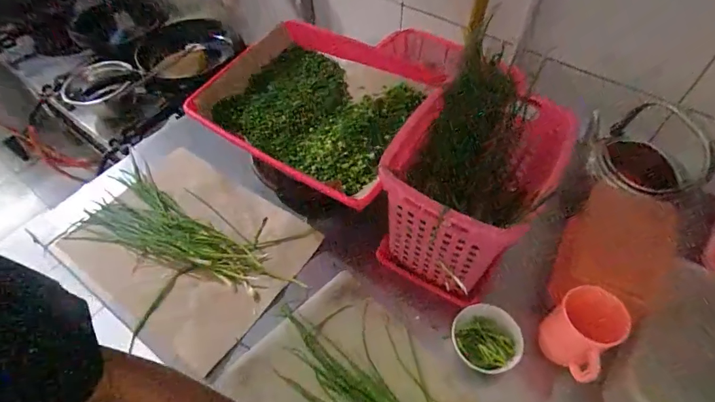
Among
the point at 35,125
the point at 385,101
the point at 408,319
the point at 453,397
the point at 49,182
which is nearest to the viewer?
the point at 453,397

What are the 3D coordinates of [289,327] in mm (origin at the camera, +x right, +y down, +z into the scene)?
(-100, 187, 598)

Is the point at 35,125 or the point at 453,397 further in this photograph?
the point at 35,125

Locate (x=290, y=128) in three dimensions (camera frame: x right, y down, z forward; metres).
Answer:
(-0.109, -0.117, 0.656)

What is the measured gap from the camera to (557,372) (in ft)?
1.82

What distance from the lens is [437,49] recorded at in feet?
2.88

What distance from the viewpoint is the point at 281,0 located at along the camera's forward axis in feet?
4.02

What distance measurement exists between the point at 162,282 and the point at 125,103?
2.240 feet

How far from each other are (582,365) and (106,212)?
30.98 inches

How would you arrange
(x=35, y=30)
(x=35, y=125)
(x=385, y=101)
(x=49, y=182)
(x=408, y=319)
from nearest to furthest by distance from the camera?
(x=408, y=319)
(x=385, y=101)
(x=35, y=30)
(x=35, y=125)
(x=49, y=182)

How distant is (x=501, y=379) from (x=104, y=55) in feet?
4.68

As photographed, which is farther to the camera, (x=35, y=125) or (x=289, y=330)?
(x=35, y=125)

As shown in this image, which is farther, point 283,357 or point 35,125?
point 35,125

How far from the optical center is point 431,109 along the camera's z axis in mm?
517

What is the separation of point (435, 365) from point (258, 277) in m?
0.30

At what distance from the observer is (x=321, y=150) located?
2.014ft

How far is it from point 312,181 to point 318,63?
0.28 m

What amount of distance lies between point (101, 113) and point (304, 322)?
3.064 ft

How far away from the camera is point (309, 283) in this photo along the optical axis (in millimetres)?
640

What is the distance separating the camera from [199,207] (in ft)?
2.40

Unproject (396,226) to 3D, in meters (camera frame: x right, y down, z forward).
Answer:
(0.054, 0.036, 0.557)

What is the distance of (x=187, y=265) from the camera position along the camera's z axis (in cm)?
65.6

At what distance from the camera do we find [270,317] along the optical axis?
2.009 feet
